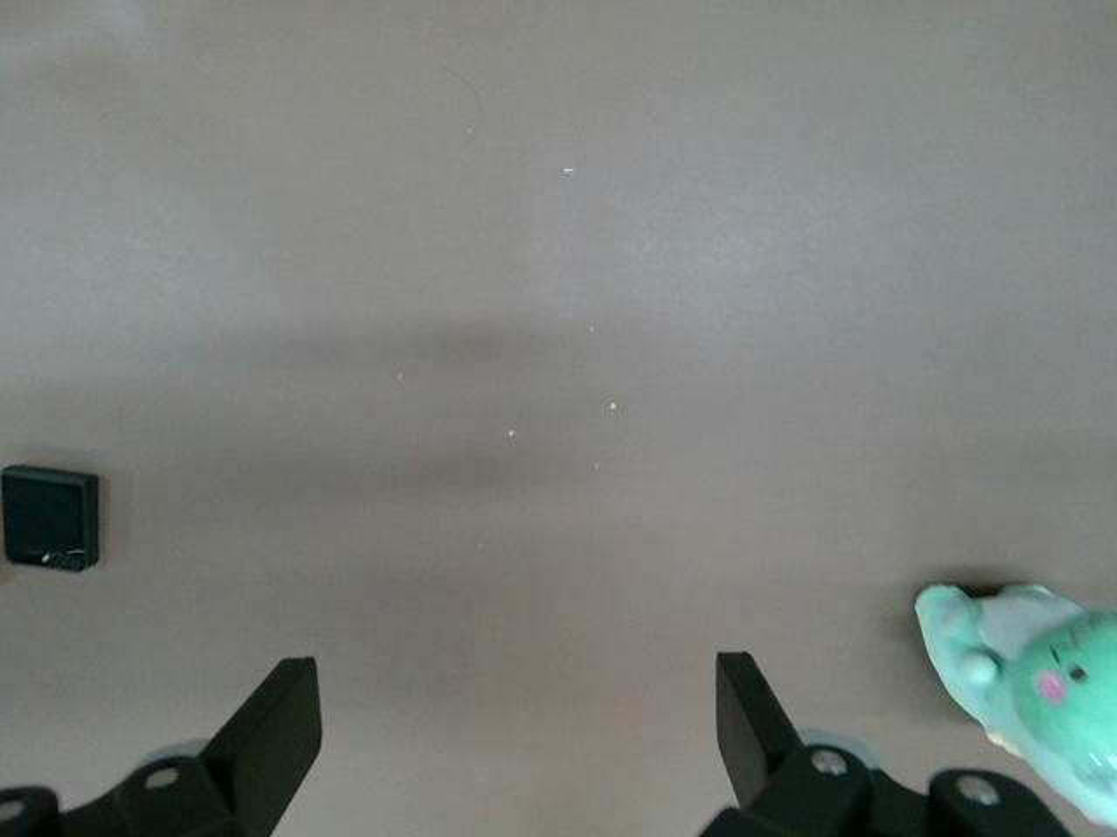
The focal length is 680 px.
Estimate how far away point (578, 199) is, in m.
0.499
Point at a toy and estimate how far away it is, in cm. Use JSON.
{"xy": [1032, 672], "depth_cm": 41.0}
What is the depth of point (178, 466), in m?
0.559
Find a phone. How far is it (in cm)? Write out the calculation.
Position in the image: (53, 518)
Edge pixels: (49, 468), (49, 567)
Span in the image = 567 − 468 = 99 px
Physical span ≈ 8.7 cm
Distance from the camera = focal length × physical span ÷ span in the image = 680 × 8.7 ÷ 99 = 59.8 cm
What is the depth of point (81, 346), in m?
0.544
